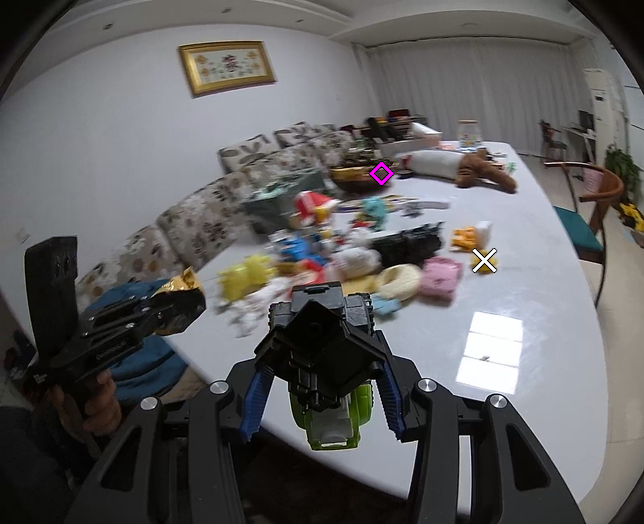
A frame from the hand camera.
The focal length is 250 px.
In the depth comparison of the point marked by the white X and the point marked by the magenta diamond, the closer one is the point marked by the white X.
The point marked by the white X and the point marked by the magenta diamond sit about 428 mm from each other.
